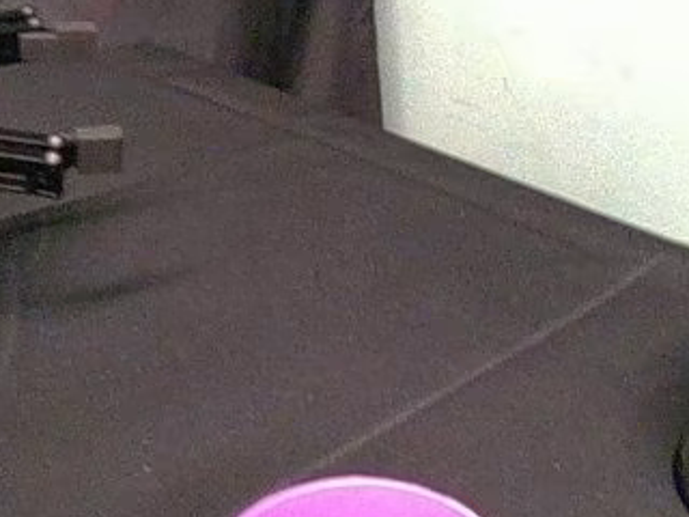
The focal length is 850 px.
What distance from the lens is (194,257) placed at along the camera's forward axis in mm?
447

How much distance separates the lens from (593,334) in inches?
15.03

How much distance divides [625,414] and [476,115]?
639 millimetres

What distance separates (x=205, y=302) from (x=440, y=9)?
0.623 metres

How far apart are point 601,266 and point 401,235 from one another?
0.105 meters

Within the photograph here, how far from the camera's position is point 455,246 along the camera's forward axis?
45.7 cm

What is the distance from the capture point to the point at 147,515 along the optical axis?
0.282m

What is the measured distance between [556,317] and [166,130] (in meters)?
0.343

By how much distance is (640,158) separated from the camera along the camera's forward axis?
785mm

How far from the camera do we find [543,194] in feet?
1.684

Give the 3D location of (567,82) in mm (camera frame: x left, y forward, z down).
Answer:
(-211, 826, -167)

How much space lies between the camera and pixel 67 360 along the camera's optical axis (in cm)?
36.1

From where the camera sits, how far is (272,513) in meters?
0.158

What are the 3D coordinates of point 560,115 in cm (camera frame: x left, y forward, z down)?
(-20.9, 84.2, -13.9)

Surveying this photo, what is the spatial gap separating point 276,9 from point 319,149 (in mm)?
387

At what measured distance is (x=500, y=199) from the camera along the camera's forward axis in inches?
20.02

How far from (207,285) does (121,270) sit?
5.0 centimetres

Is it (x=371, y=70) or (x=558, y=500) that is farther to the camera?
(x=371, y=70)

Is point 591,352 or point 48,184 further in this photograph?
point 591,352

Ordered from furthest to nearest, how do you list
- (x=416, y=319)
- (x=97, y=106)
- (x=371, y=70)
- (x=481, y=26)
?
(x=371, y=70) > (x=481, y=26) > (x=97, y=106) > (x=416, y=319)

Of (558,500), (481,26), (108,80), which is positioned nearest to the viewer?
(558,500)

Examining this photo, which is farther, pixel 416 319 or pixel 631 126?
pixel 631 126

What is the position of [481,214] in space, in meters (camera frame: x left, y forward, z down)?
(-0.077, 0.491, -0.025)
